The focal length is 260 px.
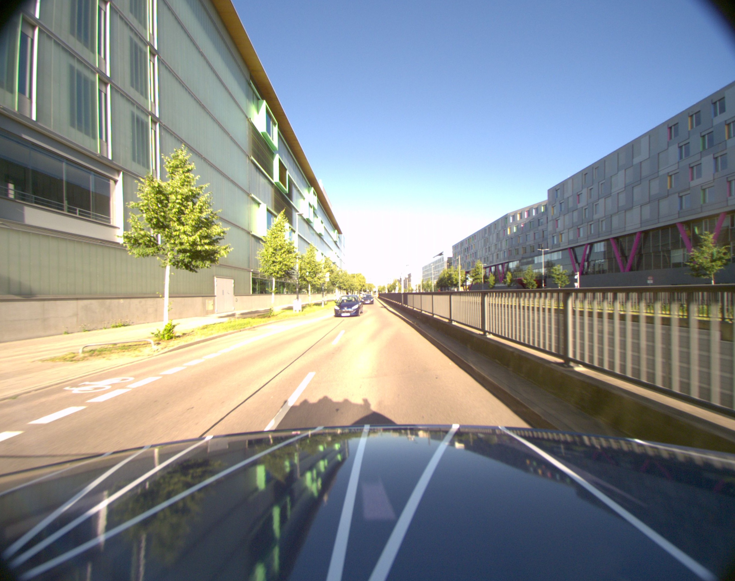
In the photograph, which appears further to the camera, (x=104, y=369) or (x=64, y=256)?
(x=64, y=256)

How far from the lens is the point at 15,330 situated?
8412 mm

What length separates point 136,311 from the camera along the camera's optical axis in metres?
12.8

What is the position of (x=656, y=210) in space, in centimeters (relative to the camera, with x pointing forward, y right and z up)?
(4247, 4661, 1283)

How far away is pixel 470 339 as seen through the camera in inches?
247

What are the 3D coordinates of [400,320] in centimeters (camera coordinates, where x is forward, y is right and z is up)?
(1587, 197, -181)

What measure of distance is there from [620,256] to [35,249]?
237 ft

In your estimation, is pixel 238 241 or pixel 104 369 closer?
pixel 104 369

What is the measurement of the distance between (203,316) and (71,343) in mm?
8992

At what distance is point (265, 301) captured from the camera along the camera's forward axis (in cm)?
2796

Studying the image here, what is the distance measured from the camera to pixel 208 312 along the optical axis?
18.4m

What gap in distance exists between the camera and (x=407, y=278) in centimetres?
2095

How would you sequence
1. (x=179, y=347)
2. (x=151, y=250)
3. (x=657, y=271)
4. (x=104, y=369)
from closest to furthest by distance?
(x=104, y=369)
(x=179, y=347)
(x=151, y=250)
(x=657, y=271)

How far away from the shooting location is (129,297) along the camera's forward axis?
40.7 ft

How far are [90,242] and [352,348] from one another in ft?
38.9

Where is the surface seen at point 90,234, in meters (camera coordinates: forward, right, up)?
(10.88, -11.46, 2.31)

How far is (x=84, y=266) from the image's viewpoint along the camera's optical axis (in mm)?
10627

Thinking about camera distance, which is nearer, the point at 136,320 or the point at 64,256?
the point at 64,256

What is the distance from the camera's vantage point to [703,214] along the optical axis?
120 ft

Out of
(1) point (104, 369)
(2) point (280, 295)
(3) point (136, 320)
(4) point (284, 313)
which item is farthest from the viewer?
(2) point (280, 295)

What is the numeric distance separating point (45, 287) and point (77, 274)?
45.2 inches

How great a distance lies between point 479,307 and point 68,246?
14730mm

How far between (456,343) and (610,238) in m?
63.5
